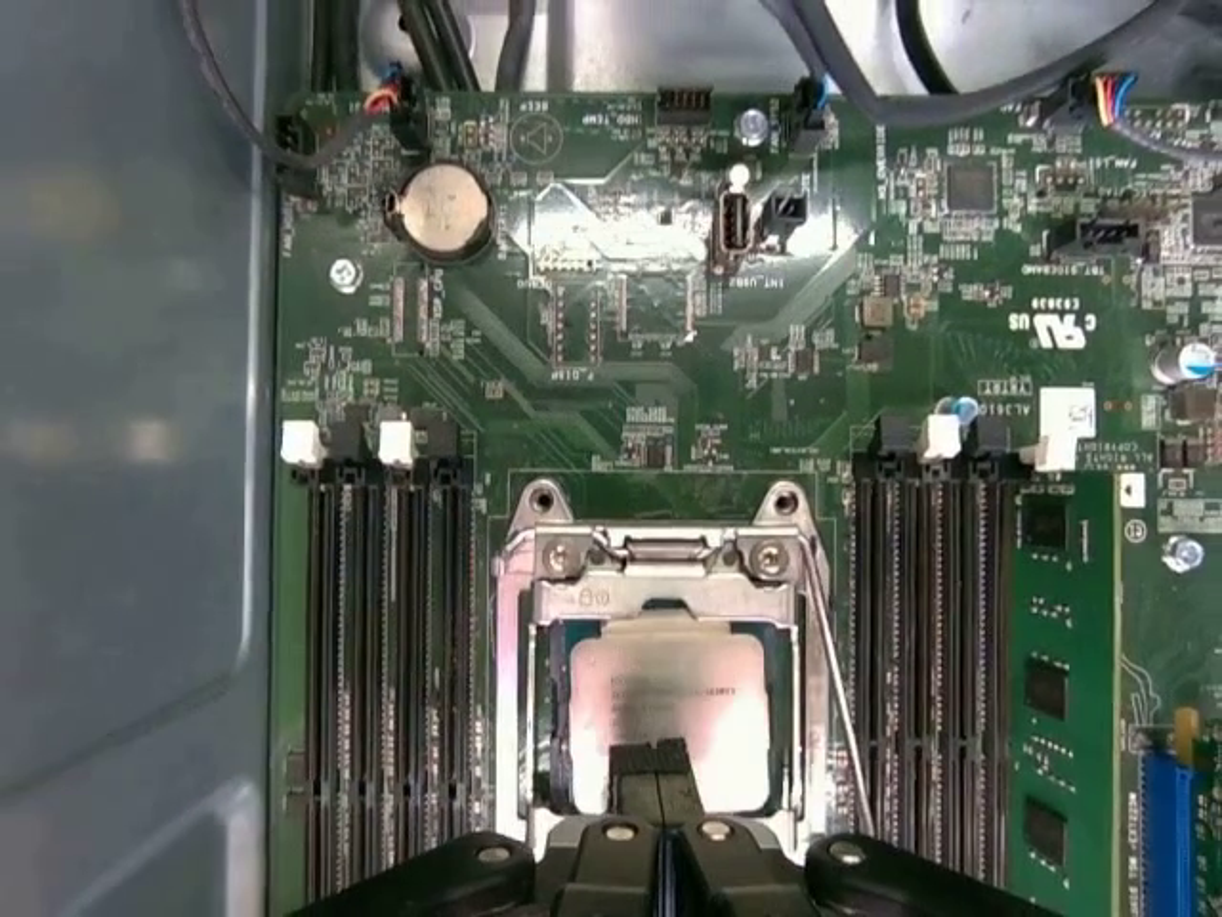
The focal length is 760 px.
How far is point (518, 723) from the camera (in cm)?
17.1
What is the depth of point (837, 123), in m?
0.177
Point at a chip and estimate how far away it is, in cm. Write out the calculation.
Location: (969, 180)
Endpoints: (970, 163), (970, 213)
Apparent size = 213 − 163 = 50 px
Actual size ≈ 1.2 cm
Distance = focal length × actual size ÷ apparent size = 760 × 1.2 ÷ 50 = 18.2 cm
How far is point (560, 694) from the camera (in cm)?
16.9
